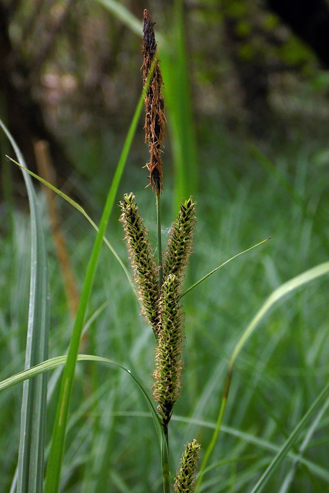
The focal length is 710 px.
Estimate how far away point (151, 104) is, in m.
0.159
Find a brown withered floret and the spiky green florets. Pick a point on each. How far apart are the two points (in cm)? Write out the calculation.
Brown withered floret: at (153, 105), depth: about 15.9 cm
Spiky green florets: at (168, 349), depth: about 16.6 cm
Difference across the image: about 5.6 cm
Depth difference = 16.6 - 15.9 = 0.7 cm
Distance = sqrt(difference across the image^2 + depth difference^2) = sqrt(5.6^2 + 0.7^2) = 5.6 cm
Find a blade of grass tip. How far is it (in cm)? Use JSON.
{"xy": [83, 213], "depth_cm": 17.2}
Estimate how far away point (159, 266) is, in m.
0.169
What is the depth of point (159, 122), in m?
0.162
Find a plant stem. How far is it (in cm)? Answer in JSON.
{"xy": [159, 238], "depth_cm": 15.9}
